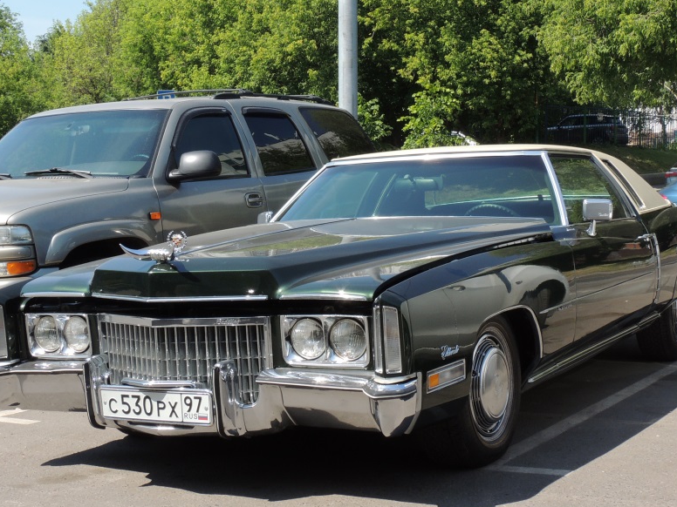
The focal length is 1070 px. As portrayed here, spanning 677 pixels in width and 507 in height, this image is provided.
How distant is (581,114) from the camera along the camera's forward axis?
1626 inches

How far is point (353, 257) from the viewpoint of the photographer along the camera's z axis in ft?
15.5

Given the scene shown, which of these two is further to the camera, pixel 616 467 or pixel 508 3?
pixel 508 3

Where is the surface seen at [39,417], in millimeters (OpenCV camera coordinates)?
(-1778, 978, 6373)

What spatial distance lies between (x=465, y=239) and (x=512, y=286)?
0.35m

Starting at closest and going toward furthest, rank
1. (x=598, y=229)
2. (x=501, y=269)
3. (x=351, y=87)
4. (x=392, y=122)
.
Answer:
(x=501, y=269) → (x=598, y=229) → (x=351, y=87) → (x=392, y=122)

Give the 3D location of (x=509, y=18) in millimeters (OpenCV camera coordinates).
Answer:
(5988, -8216, 37459)

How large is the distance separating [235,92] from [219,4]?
43.5 meters

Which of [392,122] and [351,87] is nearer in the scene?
[351,87]

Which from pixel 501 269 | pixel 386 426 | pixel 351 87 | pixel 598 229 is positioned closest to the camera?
pixel 386 426

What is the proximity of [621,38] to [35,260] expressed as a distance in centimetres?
2333

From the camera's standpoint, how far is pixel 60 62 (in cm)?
6750

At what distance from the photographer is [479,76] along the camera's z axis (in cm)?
3739

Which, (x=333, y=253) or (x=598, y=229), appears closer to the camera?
(x=333, y=253)

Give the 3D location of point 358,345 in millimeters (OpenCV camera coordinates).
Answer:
(78, 365, 4279)

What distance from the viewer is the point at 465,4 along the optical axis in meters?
37.9

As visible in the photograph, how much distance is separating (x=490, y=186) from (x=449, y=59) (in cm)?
3209

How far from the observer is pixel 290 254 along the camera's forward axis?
463 centimetres

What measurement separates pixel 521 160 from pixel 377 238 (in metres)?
1.46

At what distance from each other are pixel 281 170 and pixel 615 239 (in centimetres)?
327

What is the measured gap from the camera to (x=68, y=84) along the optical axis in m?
66.4

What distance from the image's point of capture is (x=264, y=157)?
862cm

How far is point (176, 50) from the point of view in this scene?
54.4 m
